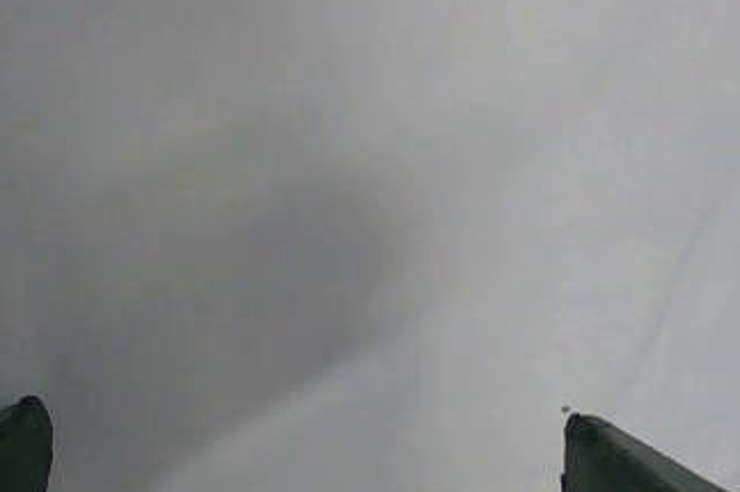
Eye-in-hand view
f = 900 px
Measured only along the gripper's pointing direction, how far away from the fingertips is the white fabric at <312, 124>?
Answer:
approx. 6.1 cm
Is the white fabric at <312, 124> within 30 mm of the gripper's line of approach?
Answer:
yes
